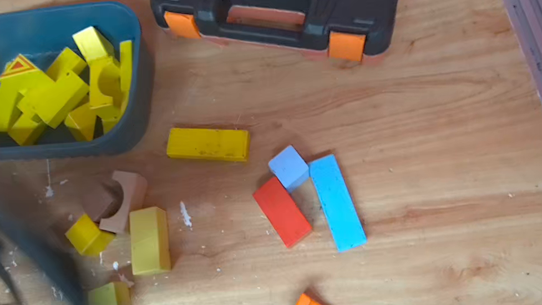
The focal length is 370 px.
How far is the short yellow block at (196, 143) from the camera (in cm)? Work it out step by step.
Real span ≈ 9.1 cm
Opposite edges: (168, 142), (248, 146)
Span in the image = sqrt((248 - 168)^2 + (146 - 142)^2) = 80 px
Distance = focal length * real span / span in the image = 370 * 9.1 / 80 = 42.1 cm
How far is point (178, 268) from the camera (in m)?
0.391
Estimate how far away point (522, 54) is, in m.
0.386
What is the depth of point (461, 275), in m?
0.341
